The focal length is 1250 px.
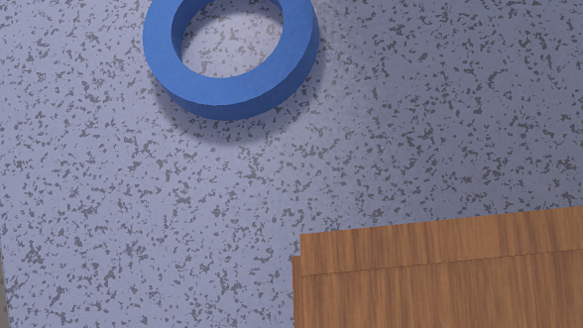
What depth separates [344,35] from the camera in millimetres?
827

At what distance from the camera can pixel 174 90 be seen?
2.652 feet

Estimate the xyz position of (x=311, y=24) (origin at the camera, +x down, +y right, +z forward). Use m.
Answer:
(-0.090, 0.013, 0.807)

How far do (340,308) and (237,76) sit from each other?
35.6cm

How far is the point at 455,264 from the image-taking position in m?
0.466

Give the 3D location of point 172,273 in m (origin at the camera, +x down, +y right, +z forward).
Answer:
(0.068, -0.075, 0.787)

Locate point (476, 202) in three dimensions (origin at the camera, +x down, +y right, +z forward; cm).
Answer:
(2.4, 11.3, 76.4)

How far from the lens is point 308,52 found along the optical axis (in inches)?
31.80

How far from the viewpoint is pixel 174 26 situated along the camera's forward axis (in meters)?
0.833

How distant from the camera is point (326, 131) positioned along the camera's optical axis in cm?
80.3

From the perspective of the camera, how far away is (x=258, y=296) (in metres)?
0.769

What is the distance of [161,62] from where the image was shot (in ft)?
2.685

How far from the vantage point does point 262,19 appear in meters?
0.844

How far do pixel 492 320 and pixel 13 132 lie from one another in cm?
47.8
